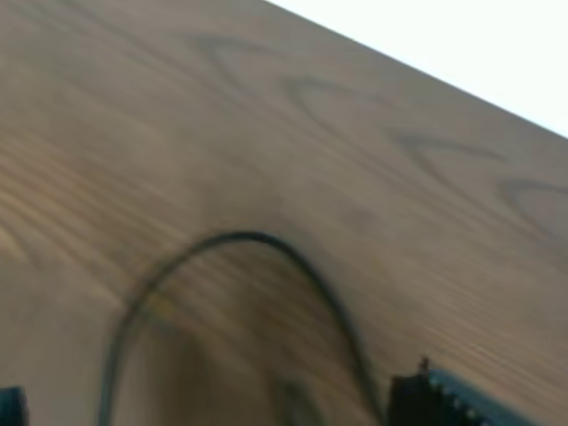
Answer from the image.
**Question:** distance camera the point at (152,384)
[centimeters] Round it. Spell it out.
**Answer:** Twenty-eight centimetres

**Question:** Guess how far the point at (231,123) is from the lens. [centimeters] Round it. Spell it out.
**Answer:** Forty-one centimetres

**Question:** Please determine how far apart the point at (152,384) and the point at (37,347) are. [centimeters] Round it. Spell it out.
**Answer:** Seven centimetres

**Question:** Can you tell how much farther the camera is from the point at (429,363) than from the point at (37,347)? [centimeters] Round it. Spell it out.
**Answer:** Eight centimetres

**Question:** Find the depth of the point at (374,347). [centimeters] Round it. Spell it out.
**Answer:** Thirty-four centimetres

